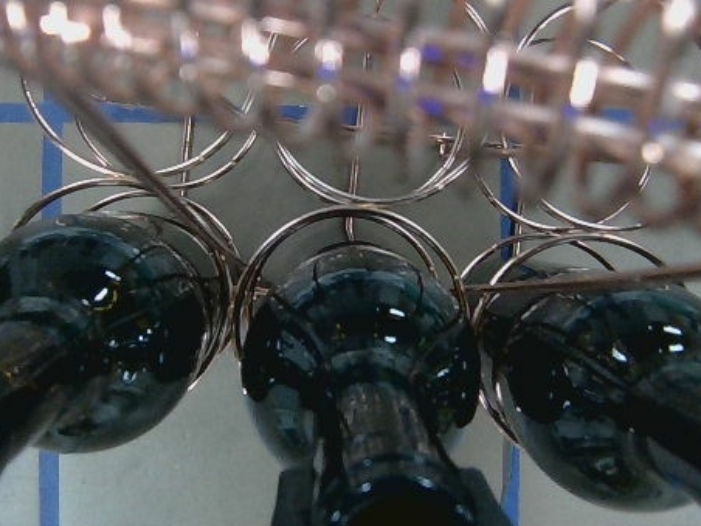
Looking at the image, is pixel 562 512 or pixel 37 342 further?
pixel 562 512

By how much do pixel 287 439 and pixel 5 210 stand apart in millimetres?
238

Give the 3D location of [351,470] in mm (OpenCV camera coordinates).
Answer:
(0, 37, 129)

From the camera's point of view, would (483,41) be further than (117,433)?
Yes

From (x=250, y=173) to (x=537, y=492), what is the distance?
0.725 ft

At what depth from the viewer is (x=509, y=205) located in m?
0.370

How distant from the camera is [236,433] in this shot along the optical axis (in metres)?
0.368

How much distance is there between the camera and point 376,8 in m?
0.364

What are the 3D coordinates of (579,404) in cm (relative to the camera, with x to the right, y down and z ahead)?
(6.6, 4.1, 20.9)

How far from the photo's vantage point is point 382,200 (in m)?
0.365

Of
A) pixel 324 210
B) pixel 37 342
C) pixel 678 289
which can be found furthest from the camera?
pixel 324 210

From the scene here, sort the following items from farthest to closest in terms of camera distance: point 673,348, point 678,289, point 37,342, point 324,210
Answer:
point 324,210, point 678,289, point 673,348, point 37,342

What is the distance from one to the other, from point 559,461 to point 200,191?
0.222 m

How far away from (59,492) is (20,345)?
10.18 inches

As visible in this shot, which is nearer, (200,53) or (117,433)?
(117,433)

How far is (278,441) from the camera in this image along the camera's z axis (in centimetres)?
20.5

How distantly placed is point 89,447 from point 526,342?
0.137m

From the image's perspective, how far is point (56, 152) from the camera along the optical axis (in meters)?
0.360

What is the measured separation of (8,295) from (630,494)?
0.183 meters

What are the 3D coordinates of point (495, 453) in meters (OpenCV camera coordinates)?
(0.074, 0.098, 0.373)

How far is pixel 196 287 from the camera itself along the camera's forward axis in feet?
0.728

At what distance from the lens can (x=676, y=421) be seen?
0.550ft

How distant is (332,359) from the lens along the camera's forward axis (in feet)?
0.611
